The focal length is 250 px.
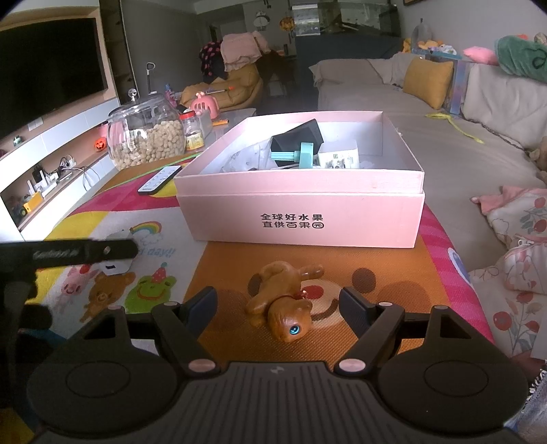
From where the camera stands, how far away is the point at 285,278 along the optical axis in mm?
145

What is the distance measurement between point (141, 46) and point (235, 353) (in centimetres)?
381.0

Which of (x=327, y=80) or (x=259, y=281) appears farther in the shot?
(x=327, y=80)

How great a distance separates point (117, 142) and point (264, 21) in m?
5.428

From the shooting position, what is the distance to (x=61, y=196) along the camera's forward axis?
1.535 m

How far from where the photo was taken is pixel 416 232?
7.02 inches

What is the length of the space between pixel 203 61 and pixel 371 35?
1667 millimetres

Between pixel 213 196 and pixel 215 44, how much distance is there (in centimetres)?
274.6

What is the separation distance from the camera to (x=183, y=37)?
3.197 m

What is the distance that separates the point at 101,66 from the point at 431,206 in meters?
3.110

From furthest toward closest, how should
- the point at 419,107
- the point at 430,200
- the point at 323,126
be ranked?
the point at 419,107 > the point at 430,200 > the point at 323,126

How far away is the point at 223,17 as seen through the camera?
3806 mm

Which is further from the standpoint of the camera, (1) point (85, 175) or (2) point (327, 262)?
(1) point (85, 175)

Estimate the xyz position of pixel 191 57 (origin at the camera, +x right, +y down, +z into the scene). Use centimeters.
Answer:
(-152.4, -310.3, 360.4)

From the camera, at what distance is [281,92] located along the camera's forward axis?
11.361 ft

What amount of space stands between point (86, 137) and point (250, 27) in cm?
431.0

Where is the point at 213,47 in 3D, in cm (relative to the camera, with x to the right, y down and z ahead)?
(-66.1, -189.4, 207.4)

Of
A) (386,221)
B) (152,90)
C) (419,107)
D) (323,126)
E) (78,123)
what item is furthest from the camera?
(152,90)

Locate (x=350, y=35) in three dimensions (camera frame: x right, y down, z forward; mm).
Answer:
(619, -1673, 1630)

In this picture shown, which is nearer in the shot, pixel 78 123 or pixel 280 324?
pixel 280 324

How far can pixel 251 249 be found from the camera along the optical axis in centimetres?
21.9

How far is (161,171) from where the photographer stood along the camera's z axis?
1.298 ft

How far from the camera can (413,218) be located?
6.76 inches
